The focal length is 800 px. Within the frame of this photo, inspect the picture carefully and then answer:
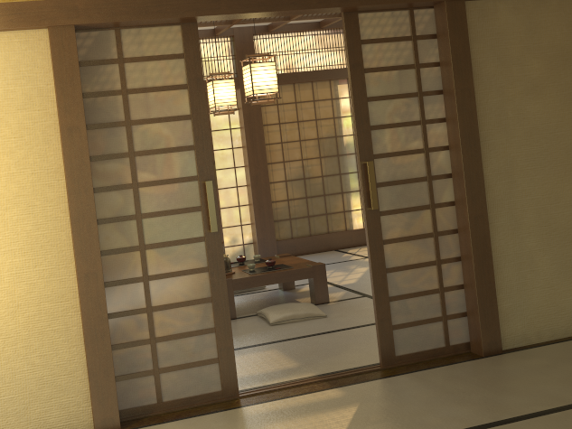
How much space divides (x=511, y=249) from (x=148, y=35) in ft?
8.72

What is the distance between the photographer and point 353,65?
4.97m

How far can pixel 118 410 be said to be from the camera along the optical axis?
441cm

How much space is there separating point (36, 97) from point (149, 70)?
0.68 meters

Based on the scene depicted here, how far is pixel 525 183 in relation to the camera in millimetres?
5285

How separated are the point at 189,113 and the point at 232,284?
2.59 m

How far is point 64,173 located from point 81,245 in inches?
15.8

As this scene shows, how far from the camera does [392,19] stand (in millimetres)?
5062

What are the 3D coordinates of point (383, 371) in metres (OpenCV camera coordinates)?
(0.59, 0.96, 5.06)

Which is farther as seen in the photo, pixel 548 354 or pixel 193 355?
pixel 548 354

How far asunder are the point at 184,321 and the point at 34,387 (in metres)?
0.91

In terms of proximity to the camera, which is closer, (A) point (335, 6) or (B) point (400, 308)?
(A) point (335, 6)

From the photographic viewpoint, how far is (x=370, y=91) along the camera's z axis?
5.03 m

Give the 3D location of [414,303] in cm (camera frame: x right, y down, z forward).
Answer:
(81, 56, 520)

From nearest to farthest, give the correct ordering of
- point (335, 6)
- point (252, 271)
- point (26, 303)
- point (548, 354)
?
point (26, 303)
point (335, 6)
point (548, 354)
point (252, 271)

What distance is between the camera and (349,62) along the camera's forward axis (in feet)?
16.3

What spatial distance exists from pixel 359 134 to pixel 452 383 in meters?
1.56

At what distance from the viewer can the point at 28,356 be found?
4279 mm

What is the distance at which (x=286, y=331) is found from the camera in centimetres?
630

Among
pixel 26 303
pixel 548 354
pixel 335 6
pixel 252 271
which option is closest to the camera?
pixel 26 303

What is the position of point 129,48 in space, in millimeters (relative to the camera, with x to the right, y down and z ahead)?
(-897, -955, 4509)

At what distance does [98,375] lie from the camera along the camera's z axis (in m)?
4.36

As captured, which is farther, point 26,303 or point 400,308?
point 400,308
